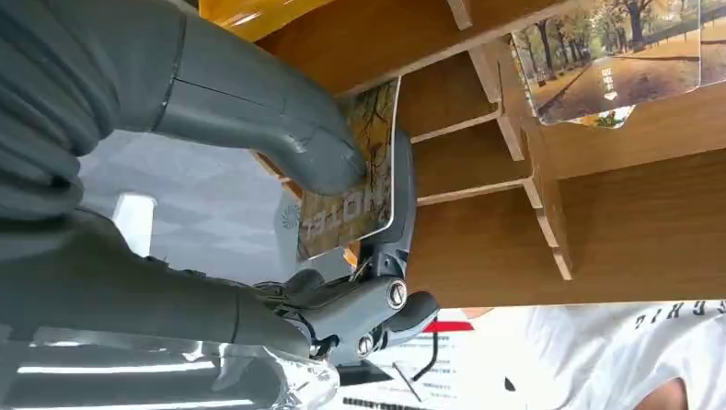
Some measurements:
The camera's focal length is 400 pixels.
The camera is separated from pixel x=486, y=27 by 10.4cm.
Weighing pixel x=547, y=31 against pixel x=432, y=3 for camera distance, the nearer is pixel x=432, y=3.
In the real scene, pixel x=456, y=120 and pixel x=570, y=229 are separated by 9.3cm, point to point.
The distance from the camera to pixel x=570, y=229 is 18.5cm.
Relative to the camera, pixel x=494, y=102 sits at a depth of 12.4cm.
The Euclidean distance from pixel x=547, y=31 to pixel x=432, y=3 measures 5.0cm.
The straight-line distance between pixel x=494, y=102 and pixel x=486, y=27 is 2.6cm.
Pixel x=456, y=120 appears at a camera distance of 13.1cm.
